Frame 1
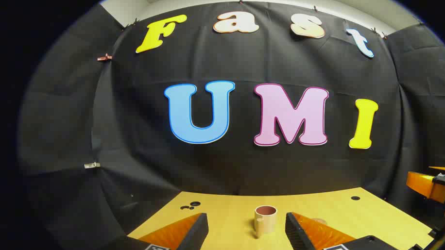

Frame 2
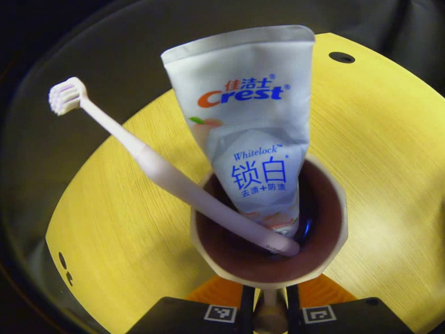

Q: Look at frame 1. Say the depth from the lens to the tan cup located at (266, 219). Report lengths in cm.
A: 39.6 cm.
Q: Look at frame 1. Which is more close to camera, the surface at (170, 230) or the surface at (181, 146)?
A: The surface at (170, 230).
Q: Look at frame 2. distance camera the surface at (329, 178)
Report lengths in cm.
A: 7.8 cm.
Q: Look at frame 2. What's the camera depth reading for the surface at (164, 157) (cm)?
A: 23.7 cm.
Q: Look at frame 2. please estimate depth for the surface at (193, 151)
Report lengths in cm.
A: 22.8 cm.
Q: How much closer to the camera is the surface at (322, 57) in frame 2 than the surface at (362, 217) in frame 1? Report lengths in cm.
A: 7.7 cm.
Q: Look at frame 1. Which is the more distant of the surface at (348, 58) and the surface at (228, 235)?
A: The surface at (348, 58).
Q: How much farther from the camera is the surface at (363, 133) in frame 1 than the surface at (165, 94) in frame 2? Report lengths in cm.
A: 27.0 cm.
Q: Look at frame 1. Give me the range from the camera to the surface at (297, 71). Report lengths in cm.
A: 62.2 cm.
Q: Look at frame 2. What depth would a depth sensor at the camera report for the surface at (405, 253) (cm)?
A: 10.2 cm.
